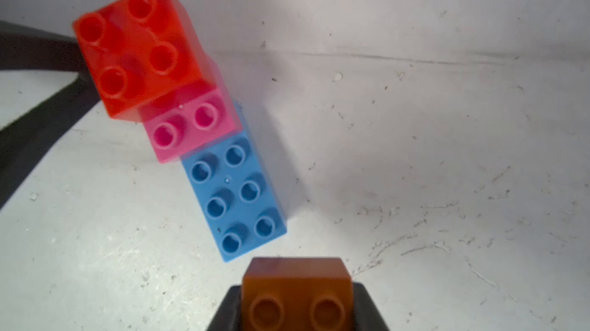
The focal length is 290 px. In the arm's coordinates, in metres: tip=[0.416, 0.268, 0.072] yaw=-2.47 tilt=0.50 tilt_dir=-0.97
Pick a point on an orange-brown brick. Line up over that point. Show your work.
Orange-brown brick: pixel (297, 291)
Spot straight below the gripper: (295, 301)
Offset right in the picture ≈ -0.001 m
Offset up in the picture ≈ 0.011 m
Picture right, in the arm's axes = (cos(yaw), sin(yaw)) = (cos(-2.47), sin(-2.47)) = (-0.783, -0.622)
Picture up, in the arm's axes = (-sin(yaw), cos(yaw)) = (0.622, -0.783)
Move = offset right × picture right + offset up × picture up = -0.001 × (-0.783, -0.622) + 0.011 × (0.622, -0.783) = (0.008, -0.008) m
Target = tip + move = (0.416, 0.268) + (0.008, -0.008) = (0.424, 0.260) m
Distance to move = √(0.008² + (-0.008)²) = 0.011 m
Lined up before the move (within 0.02 m)? 0.011 < 0.02, so yes
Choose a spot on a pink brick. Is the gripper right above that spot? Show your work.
Pink brick: pixel (198, 121)
Spot straight below the gripper: (295, 301)
Offset right in the picture ≈ -0.035 m
Offset up in the picture ≈ 0.057 m
Picture right, in the arm's axes = (cos(yaw), sin(yaw)) = (cos(-2.47), sin(-2.47)) = (-0.783, -0.622)
Picture up, in the arm's axes = (-sin(yaw), cos(yaw)) = (0.622, -0.783)
Move = offset right × picture right + offset up × picture up = -0.035 × (-0.783, -0.622) + 0.057 × (0.622, -0.783) = (0.063, -0.023) m
Target = tip + move = (0.416, 0.268) + (0.063, -0.023) = (0.479, 0.245) m
Distance to move = √(0.063² + (-0.023)²) = 0.067 m
Lined up (within 0.02 m)? 0.067 ≥ 0.02, so no
